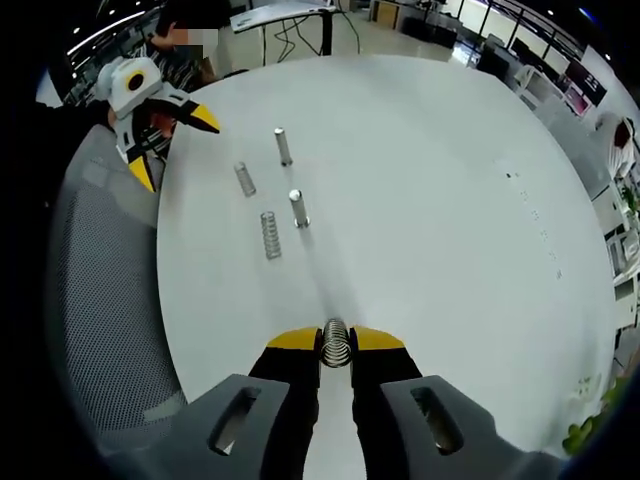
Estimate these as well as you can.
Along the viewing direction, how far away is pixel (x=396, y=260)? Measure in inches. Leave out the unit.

8.6

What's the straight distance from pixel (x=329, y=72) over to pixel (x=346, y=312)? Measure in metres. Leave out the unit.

0.483

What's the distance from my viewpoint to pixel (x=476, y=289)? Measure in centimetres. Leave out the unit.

20.4

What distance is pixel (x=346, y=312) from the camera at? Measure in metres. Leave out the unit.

0.199

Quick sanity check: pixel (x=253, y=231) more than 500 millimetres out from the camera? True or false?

false

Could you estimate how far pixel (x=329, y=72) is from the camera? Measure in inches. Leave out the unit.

14.8

